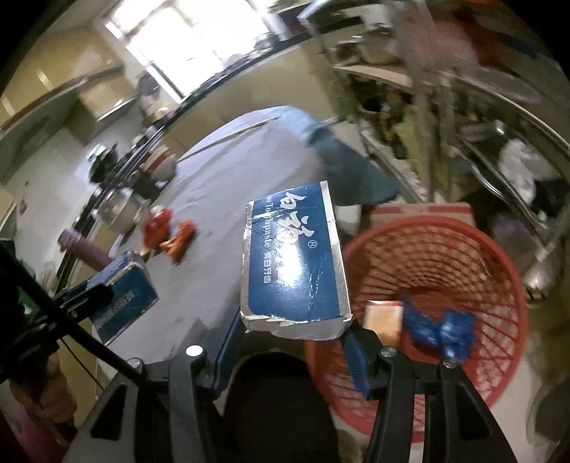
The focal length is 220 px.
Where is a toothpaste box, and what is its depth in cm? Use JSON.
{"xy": [294, 280], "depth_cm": 10.4}
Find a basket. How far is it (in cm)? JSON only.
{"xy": [444, 263], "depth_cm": 23.7}
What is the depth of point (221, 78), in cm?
115.8
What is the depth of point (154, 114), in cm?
144.5
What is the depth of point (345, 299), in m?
0.094
